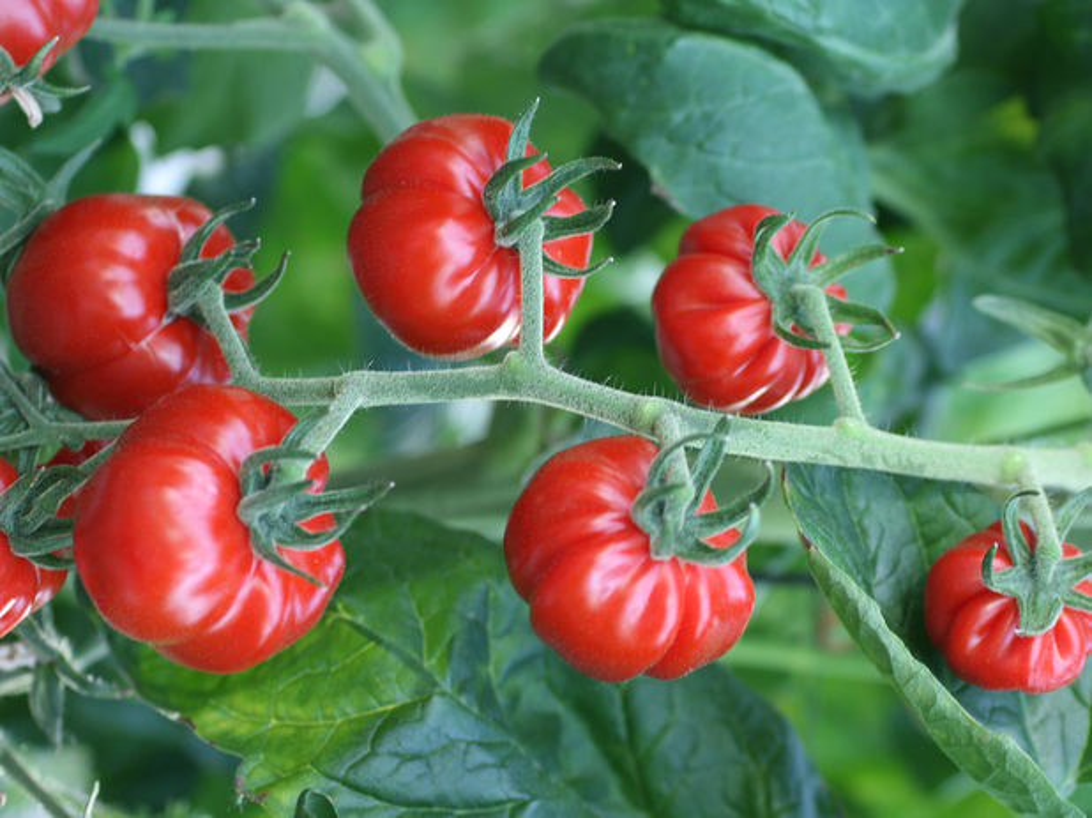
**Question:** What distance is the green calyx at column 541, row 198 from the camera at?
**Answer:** 39.0 centimeters.

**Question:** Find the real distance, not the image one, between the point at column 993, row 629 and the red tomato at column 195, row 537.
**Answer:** 17.6 centimeters.

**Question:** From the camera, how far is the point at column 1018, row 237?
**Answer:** 63.0 centimeters.

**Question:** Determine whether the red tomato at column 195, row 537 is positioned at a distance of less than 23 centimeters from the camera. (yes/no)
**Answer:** No.

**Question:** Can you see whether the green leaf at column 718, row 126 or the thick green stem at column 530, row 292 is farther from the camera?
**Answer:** The green leaf.

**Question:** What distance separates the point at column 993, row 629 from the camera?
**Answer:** 42.0 centimeters.

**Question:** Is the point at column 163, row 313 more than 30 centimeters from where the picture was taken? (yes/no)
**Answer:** Yes.

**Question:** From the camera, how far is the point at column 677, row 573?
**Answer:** 37.9 centimeters.

